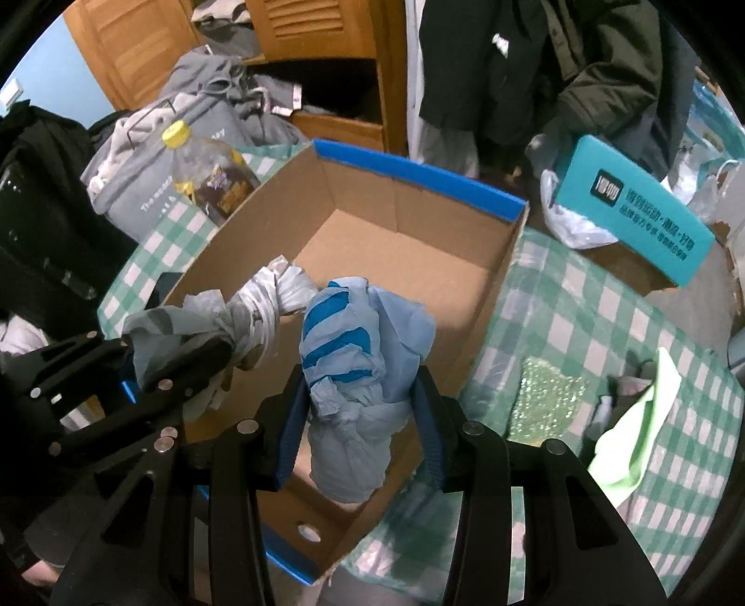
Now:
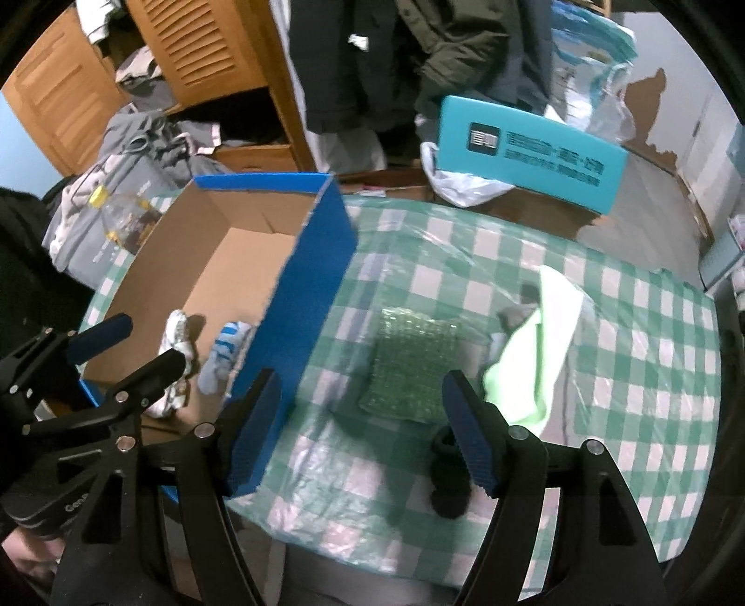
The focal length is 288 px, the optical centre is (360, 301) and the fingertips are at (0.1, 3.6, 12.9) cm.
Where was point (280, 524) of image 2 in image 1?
[372, 568]
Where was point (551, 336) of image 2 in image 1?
[658, 417]
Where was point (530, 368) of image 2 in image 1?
[632, 438]
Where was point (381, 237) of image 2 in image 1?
[523, 274]
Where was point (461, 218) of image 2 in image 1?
[592, 272]
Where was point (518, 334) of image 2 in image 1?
[633, 407]
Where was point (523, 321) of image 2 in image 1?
[638, 396]
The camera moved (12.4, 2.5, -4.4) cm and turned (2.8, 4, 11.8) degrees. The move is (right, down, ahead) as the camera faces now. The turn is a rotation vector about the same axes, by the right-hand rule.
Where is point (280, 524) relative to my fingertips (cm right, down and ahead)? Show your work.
Same point in image 1: (372, 568)
Lens distortion: too large to triangulate
Estimated depth ≈ 20.7 cm
Right of the camera ≈ -7.7 cm
Down from the camera ≈ 21.4 cm
Offset = (right, down, depth) − fingertips = (-7.7, 21.4, 20.7) − (0.1, 3.6, 12.9) = (-7.8, 17.8, 7.8) cm
Between the fingers? no
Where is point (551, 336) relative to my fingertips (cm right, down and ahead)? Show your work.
Same point in image 1: (658, 417)
Lens distortion: too large to triangulate
Estimated depth ≈ 19.9 cm
Right of the camera ≈ 15.8 cm
Down from the camera ≈ 2.9 cm
Offset = (right, down, depth) − fingertips = (15.8, 2.9, 19.9) − (0.1, 3.6, 12.9) = (15.7, -0.7, 7.0) cm
Between the fingers? no
